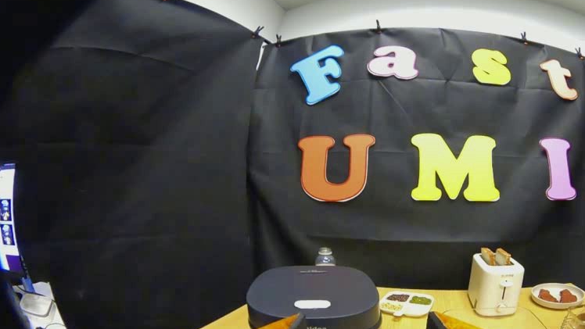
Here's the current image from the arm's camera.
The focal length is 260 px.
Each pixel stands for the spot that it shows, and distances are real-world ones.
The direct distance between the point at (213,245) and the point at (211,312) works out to 32.5 centimetres.
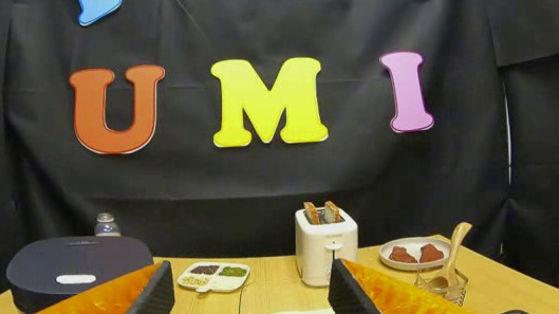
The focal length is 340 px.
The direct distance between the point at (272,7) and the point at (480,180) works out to 101.7 centimetres.
